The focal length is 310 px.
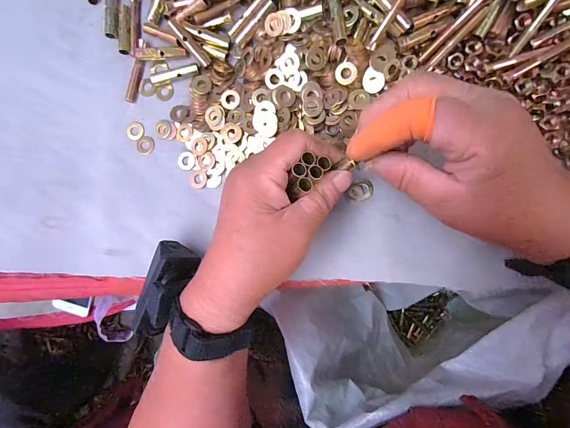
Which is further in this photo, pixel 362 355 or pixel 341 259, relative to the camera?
pixel 362 355

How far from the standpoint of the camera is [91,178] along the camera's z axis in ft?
0.966

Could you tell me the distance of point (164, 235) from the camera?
27.5cm

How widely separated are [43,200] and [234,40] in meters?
0.234

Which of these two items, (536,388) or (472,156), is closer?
(472,156)

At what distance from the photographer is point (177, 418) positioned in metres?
0.225

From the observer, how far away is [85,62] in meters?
0.308

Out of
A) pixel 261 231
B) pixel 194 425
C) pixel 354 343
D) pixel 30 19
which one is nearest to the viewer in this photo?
pixel 261 231

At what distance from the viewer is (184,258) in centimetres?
24.0

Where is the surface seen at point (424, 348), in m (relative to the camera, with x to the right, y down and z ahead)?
(0.299, 0.286, 0.669)

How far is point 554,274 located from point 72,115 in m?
0.409

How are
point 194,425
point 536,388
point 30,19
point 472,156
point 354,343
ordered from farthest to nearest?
point 354,343 > point 30,19 > point 536,388 > point 194,425 > point 472,156

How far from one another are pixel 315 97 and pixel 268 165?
0.330ft

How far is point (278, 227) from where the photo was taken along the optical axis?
0.189 m

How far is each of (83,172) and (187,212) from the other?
113mm

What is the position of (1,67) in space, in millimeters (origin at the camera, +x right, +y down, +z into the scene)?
(-288, -149, 319)

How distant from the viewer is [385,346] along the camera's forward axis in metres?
0.534

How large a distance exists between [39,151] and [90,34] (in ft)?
0.408

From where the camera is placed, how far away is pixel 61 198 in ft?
0.977

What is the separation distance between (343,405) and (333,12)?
0.388 meters

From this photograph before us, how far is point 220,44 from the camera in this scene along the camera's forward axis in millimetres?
278

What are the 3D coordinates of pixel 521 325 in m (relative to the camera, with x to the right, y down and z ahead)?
(0.223, 0.105, 0.296)

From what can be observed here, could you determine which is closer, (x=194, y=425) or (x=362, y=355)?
(x=194, y=425)
